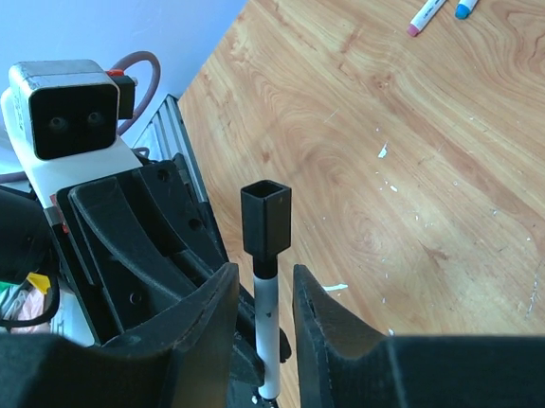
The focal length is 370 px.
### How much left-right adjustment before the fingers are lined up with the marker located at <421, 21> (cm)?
14.3 cm right

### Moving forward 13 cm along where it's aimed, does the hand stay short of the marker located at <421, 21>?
yep

